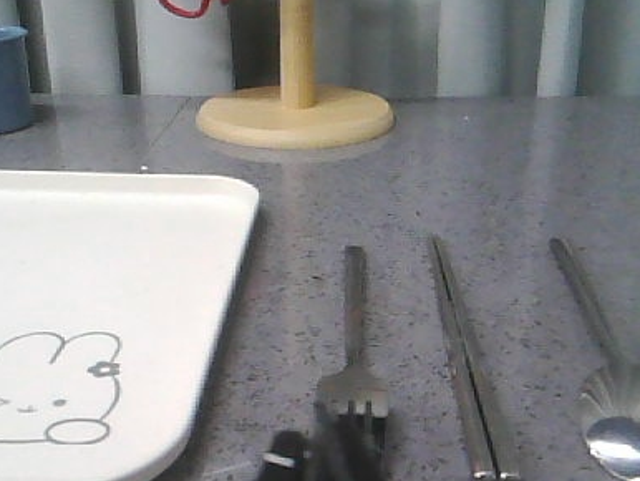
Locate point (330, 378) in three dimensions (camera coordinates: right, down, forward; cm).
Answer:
(0.4, 4.7, 27.4)

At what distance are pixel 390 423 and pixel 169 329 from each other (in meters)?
0.10

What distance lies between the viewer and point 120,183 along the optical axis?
1.527 feet

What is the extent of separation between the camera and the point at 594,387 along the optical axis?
28.9cm

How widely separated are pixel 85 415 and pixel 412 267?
0.565 ft

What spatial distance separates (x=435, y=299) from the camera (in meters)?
0.35

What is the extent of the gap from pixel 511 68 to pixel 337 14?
6.08 inches

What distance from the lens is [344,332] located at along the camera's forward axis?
327mm

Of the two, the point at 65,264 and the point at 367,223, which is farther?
the point at 367,223

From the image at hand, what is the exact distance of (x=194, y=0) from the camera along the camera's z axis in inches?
25.76

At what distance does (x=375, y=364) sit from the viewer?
306 mm

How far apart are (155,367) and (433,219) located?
0.640 feet

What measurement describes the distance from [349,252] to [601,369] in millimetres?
136

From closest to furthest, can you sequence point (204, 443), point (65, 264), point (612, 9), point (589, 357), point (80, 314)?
point (204, 443) < point (589, 357) < point (80, 314) < point (65, 264) < point (612, 9)

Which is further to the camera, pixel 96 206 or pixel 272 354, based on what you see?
pixel 96 206

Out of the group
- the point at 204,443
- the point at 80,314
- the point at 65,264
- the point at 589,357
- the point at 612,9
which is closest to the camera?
the point at 204,443

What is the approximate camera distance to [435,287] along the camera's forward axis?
0.36 m

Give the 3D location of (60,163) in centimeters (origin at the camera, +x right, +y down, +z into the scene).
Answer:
(-17.1, -5.1, 53.9)

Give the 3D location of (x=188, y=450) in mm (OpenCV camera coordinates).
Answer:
(-42, 67, 257)

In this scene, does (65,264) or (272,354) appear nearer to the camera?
(272,354)

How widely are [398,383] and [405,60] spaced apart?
0.46 meters

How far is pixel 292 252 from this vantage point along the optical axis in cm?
39.8

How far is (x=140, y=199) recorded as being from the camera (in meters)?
0.46
